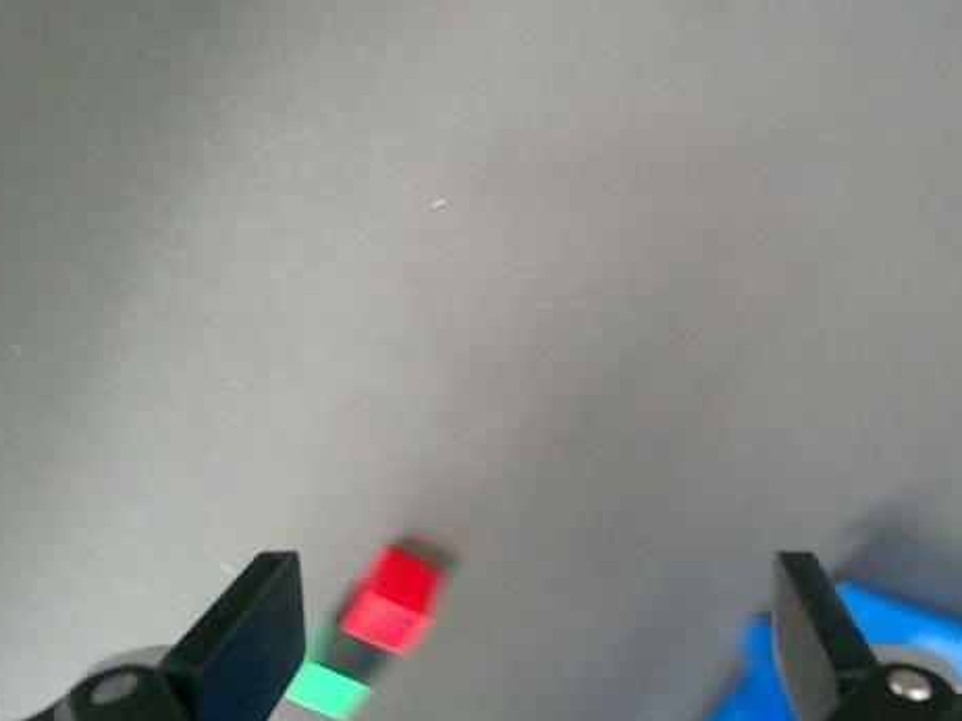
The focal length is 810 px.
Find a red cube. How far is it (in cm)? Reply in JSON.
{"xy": [391, 611], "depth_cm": 43.5}
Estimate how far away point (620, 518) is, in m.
0.452
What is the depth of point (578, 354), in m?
0.405
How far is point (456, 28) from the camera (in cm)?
33.6
